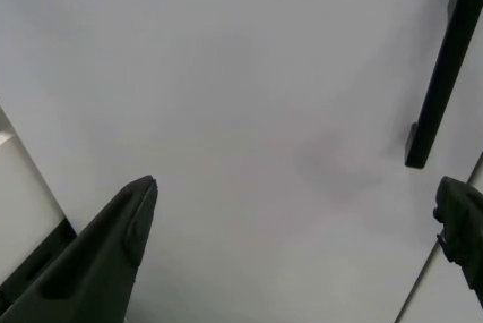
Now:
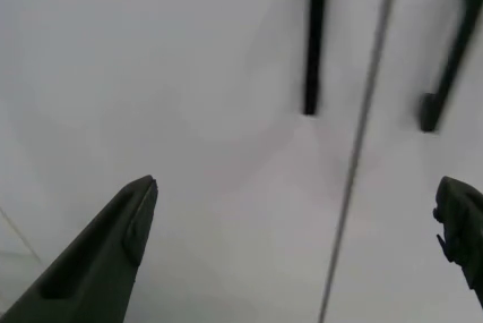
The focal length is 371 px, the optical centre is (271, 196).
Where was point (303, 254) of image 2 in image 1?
[370, 300]
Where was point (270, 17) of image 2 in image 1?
[390, 54]
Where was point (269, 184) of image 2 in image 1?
[348, 226]
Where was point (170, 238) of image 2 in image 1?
[227, 262]
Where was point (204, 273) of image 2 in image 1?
[256, 300]
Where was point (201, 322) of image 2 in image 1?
out of view
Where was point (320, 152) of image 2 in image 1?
[415, 203]
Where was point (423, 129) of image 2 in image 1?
out of view
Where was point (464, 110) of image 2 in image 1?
out of view
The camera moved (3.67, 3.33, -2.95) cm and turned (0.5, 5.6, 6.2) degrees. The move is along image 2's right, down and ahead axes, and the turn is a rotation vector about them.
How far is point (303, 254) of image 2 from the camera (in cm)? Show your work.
Same point in image 1: (370, 300)
Lens distortion: small
Without the rotation = (370, 300) rotated by (-0.5, -5.6, -6.2) degrees = (343, 292)
Parallax in x = 343 − 303 = 40 px
Pixels from centre = 343 − 271 = 72 px
Depth = (focal length × move right − pixels from centre × move ahead) / parallax = (371 × 3.67 − 72 × (-2.95)) / 40 = (1361.57 − (-212.4)) / 40 = 1573.97 / 40 = 39.3 cm
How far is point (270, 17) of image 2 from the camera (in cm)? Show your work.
Same point in image 1: (390, 54)
Lens distortion: small
Without the rotation = (390, 54) rotated by (-0.5, -5.6, -6.2) degrees = (336, 51)
Parallax in x = 336 − 270 = 66 px
Pixels from centre = 336 − 271 = 65 px
Depth = (focal length × move right − pixels from centre × move ahead) / parallax = (371 × 3.67 − 65 × (-2.95)) / 66 = (1361.57 − (-191.75)) / 66 = 1553.32 / 66 = 23.5 cm
